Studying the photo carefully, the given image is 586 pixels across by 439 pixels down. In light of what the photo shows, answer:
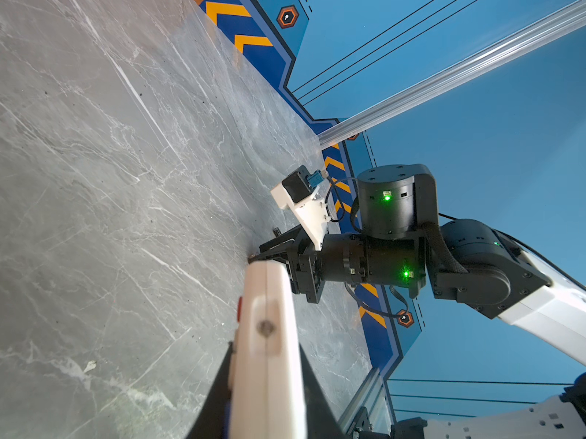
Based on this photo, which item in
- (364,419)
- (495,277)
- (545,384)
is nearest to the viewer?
(495,277)

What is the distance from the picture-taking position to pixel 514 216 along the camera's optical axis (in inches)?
27.18

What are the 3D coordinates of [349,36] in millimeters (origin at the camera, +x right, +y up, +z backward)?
(129, 406, -595)

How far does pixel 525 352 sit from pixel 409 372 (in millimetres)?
261

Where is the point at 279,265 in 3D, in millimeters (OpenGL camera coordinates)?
(-5, -14, -83)

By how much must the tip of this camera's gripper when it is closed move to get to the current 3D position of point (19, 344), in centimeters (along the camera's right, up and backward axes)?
(-15.7, -2.3, -4.0)

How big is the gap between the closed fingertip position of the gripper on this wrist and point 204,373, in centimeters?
19.7

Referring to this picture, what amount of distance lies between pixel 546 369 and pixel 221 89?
893 millimetres

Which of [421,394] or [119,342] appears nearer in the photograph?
[119,342]

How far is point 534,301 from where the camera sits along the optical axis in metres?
0.255

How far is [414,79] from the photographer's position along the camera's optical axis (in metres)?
0.784

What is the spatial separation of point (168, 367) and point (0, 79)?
250 millimetres

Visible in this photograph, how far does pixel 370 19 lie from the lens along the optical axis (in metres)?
0.570

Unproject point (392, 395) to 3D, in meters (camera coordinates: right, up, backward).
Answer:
(0.280, -0.476, -0.761)

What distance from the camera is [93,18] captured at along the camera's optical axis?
0.230m

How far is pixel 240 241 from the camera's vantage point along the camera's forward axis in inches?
13.79

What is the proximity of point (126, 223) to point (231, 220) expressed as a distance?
0.150 meters

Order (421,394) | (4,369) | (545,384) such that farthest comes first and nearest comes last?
(421,394)
(545,384)
(4,369)

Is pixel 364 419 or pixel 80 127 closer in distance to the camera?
pixel 80 127

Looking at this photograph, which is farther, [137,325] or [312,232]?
[312,232]

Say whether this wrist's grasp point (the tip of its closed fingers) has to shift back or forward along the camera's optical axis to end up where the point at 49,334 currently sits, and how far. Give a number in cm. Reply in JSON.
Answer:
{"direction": "forward", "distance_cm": 5.4}

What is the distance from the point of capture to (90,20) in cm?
22.7

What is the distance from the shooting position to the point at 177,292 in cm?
24.0

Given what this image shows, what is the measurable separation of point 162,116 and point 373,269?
30.0 centimetres

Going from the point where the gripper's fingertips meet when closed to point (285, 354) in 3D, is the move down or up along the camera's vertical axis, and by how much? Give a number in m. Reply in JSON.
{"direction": "up", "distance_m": 0.019}

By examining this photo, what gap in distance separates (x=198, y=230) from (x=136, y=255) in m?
0.082

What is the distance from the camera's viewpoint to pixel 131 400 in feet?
0.595
